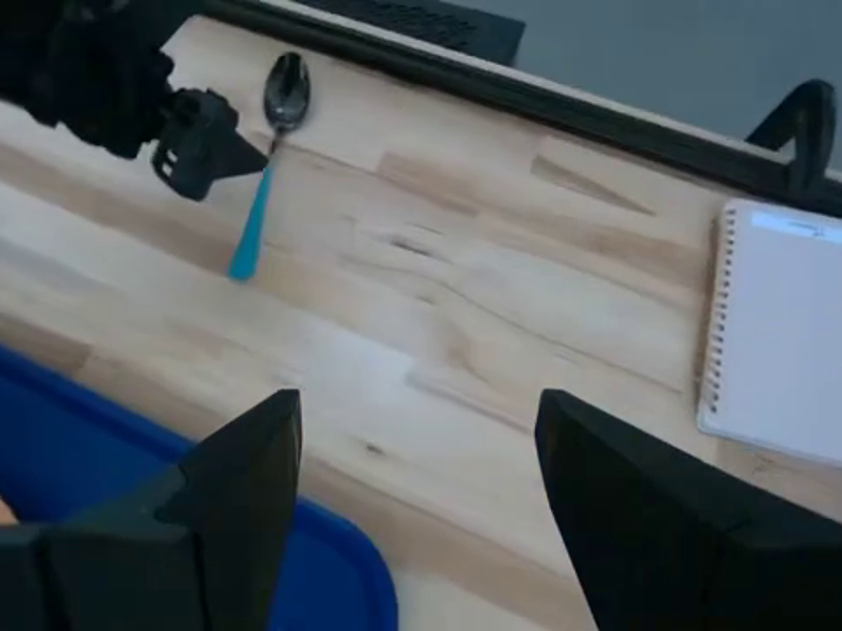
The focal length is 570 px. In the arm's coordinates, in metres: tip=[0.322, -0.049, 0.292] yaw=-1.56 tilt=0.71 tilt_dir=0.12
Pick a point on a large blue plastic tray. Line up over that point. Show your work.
Large blue plastic tray: at (134, 460)
Where the gripper would land: (423, 490)
Gap right in the image ≈ -0.212 m
Gap up in the image ≈ 0.021 m
Image right, in the arm's axes = (cos(yaw), sin(yaw)) = (cos(-1.56), sin(-1.56)) = (0.011, -1.000)
Image up, in the arm's axes = (-sin(yaw), cos(yaw)) = (1.000, 0.011)
Move = gap right × image right + gap up × image up = -0.212 × (0.011, -1.000) + 0.021 × (1.000, 0.011) = (0.019, 0.212) m
Goal = tip + move = (0.322, -0.049) + (0.019, 0.212) = (0.341, 0.163) m
Length of the move = √(0.019² + 0.212²) = 0.213 m
Lined up before moving (within 0.02 m)? 0.213 ≥ 0.02, so no
